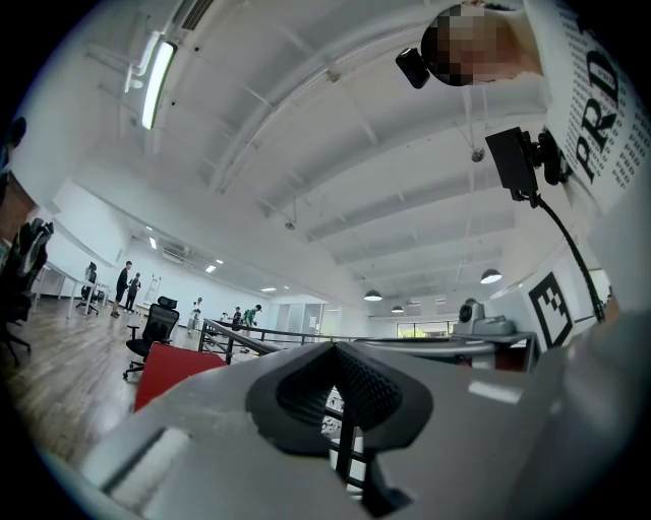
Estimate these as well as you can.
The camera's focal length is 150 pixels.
The distance from the camera to point 241,299 is 18.2 ft.
The depth of point 455,311 is 14.7 ft.
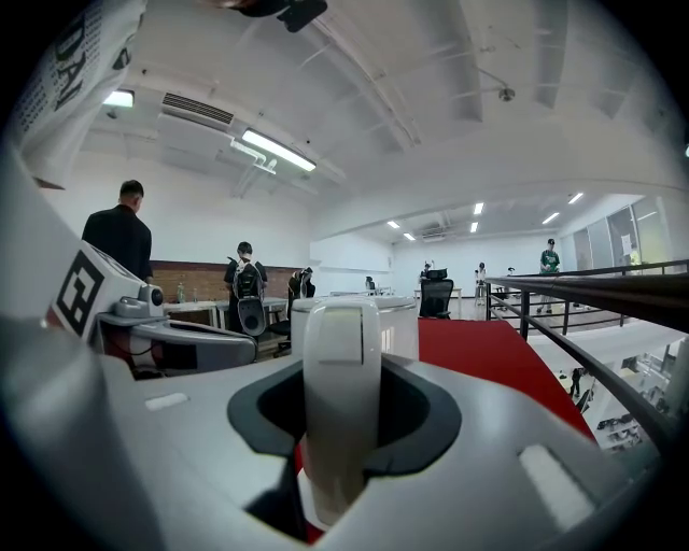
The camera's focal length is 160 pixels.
The distance from the camera to point 201,255 is 6.9 ft.
The depth of point 424,252 is 17.0 ft.
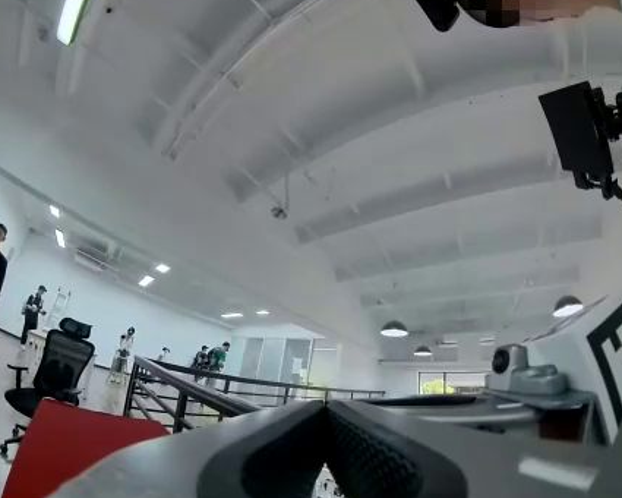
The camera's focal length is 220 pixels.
The distance from the camera to point 274,242 is 12.1 ft.
The depth of point 485,333 is 13.8 ft.
